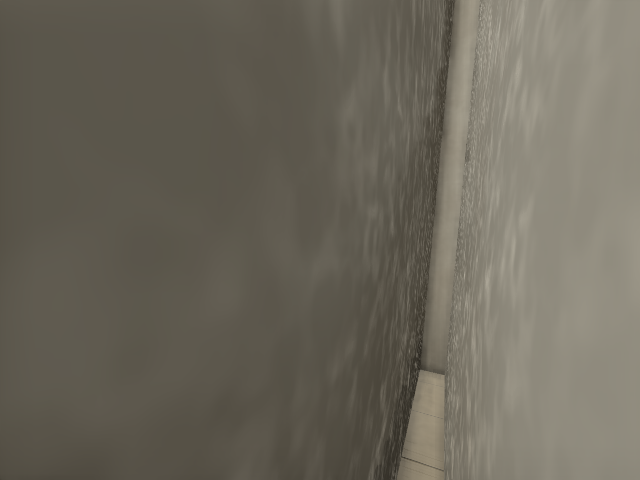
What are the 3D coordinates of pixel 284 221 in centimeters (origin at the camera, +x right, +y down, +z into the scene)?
(-1.6, -0.8, 14.2)

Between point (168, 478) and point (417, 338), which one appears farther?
point (417, 338)

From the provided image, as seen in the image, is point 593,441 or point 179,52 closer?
point 179,52

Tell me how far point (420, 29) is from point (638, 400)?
576 millimetres

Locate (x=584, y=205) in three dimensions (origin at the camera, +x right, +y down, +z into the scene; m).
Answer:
(0.109, -0.014, 0.129)

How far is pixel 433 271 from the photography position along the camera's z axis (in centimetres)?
163.2

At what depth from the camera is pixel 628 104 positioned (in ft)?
0.338

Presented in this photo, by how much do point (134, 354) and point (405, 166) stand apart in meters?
0.467

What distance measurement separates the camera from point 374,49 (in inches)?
10.15

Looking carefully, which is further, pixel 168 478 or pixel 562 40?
pixel 562 40

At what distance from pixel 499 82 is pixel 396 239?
27.3cm

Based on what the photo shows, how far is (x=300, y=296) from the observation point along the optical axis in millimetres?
165

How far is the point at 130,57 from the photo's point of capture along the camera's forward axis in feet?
0.228

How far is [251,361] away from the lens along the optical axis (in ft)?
0.414

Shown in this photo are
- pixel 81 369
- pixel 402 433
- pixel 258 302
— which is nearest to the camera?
pixel 81 369

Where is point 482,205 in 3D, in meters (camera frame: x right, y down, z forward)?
(0.276, -0.059, 0.530)

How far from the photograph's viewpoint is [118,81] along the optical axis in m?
0.068

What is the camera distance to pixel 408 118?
0.469 meters

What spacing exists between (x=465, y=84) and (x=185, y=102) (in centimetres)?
187.2

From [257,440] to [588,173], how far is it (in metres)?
0.179

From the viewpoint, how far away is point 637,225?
9.2 cm

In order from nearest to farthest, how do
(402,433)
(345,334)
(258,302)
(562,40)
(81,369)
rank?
(81,369) < (258,302) < (562,40) < (345,334) < (402,433)

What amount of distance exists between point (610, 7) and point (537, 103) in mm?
108
